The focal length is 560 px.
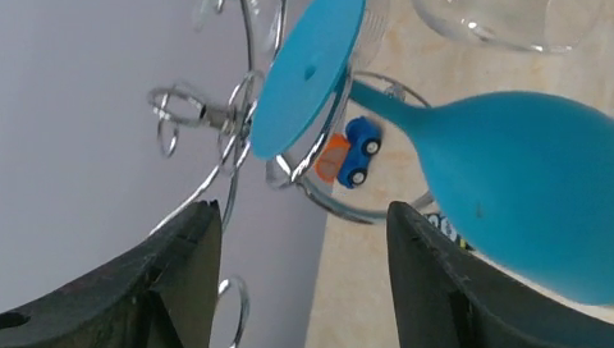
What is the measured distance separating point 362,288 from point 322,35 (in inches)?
23.03

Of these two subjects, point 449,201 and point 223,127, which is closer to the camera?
point 449,201

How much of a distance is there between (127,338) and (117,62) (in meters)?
0.749

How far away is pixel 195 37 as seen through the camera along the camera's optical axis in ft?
2.659

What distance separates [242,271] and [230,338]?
10.2 centimetres

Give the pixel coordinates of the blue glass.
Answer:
[553, 193]

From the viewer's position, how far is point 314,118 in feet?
0.564

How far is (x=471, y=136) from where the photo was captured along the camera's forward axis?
0.685ft

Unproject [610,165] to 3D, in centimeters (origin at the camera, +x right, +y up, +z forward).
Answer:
(11.6, 0.3, 20.8)

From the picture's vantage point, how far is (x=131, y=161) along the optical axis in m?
0.784

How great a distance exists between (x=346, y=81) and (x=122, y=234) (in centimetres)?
68.3

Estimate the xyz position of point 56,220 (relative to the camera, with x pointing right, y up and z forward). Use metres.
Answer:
(-0.334, -0.061, 0.747)

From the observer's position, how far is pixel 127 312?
80mm

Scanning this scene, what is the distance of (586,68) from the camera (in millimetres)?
479

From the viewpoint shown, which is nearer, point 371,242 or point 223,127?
point 223,127

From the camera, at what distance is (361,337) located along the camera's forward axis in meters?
0.722

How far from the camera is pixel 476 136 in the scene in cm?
20.8

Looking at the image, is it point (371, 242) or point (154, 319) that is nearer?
point (154, 319)
